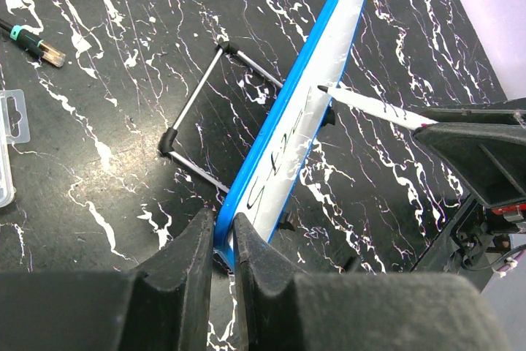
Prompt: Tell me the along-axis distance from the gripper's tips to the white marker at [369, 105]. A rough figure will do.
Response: 9 centimetres

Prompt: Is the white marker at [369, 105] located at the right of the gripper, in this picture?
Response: yes

